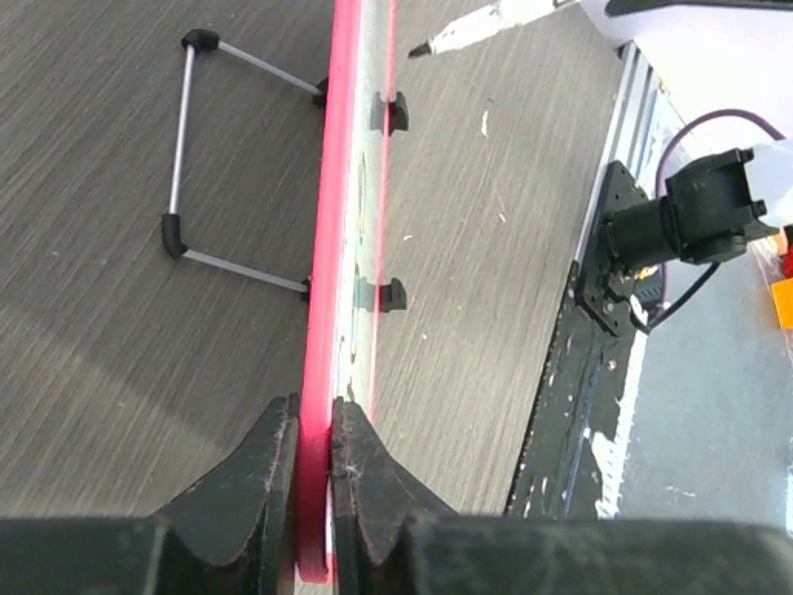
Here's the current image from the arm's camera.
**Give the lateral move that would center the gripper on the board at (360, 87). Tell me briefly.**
The side-to-side move that centers the gripper on the board at (360, 87) is 0.012 m right.

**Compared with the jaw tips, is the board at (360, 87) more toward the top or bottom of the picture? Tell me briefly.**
The board at (360, 87) is nearer the top of the picture than the jaw tips.

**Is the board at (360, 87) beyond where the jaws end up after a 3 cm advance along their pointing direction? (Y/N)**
Y

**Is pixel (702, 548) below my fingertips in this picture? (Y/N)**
Y.

